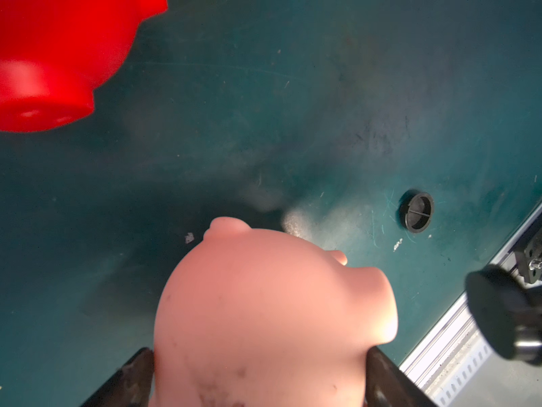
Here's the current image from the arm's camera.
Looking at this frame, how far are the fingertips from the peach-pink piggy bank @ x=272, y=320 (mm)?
Approximately 21 mm
